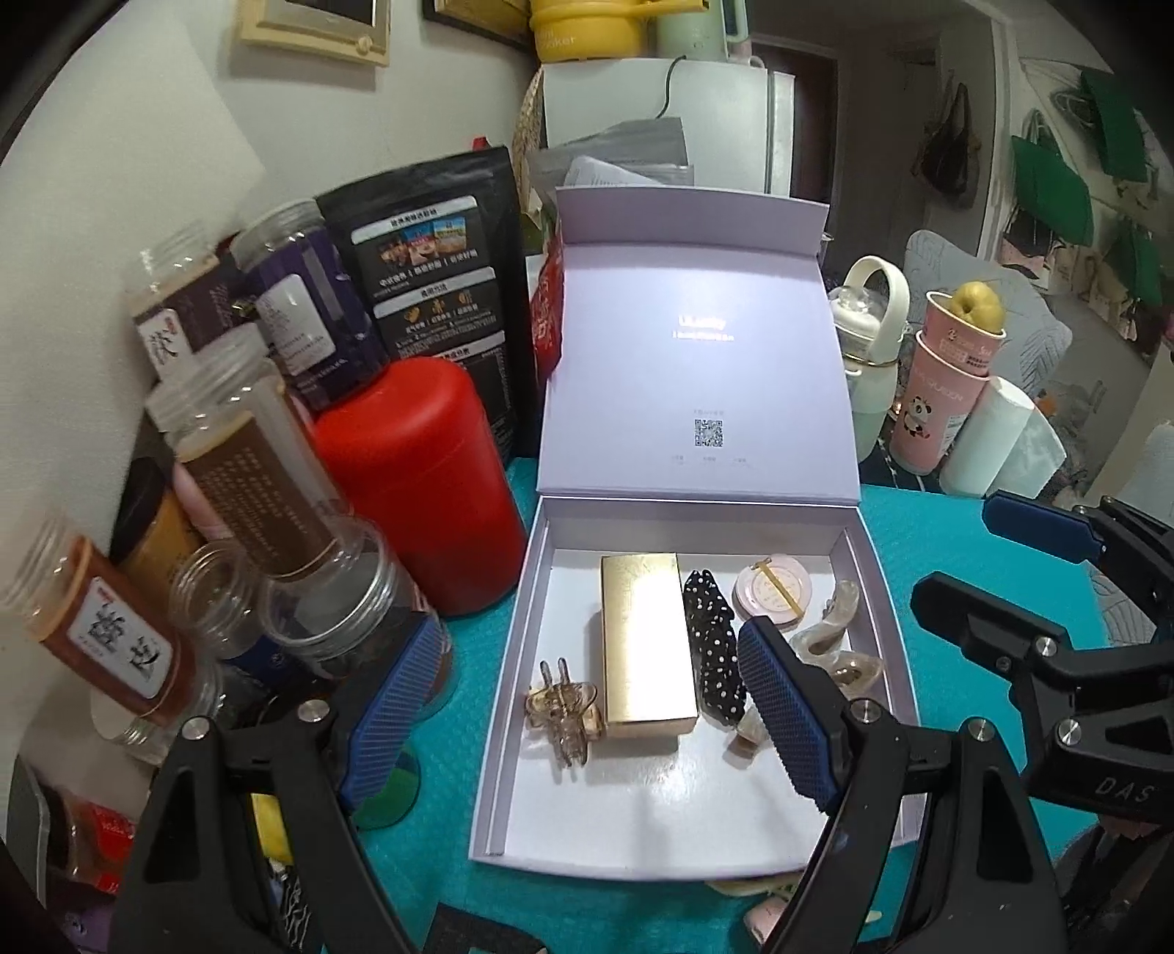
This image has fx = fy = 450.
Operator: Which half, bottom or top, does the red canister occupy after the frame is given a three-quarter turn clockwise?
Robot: bottom
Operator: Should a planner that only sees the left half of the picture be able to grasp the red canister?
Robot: yes
